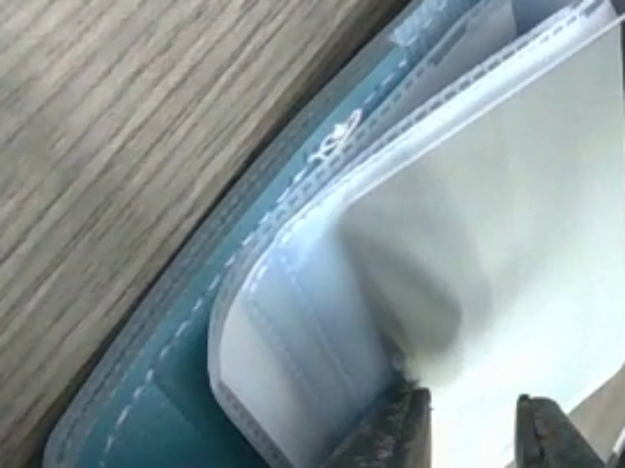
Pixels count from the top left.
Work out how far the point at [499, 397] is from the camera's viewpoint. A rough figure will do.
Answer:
16 centimetres or so.
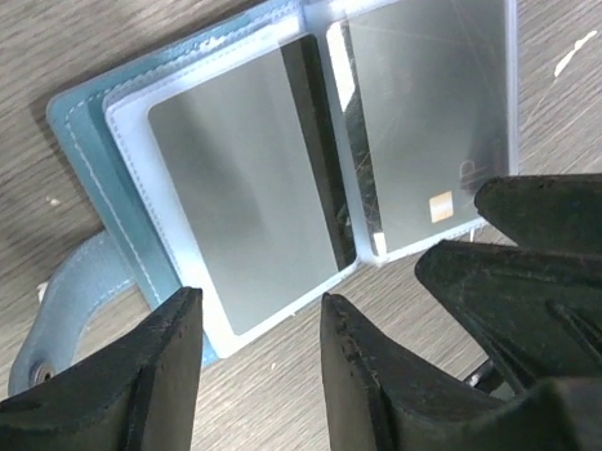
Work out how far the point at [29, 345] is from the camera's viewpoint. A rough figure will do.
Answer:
14 centimetres or so.
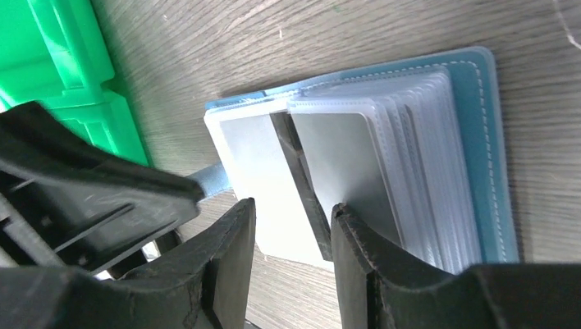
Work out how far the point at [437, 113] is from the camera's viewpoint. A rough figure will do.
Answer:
11 centimetres or so.
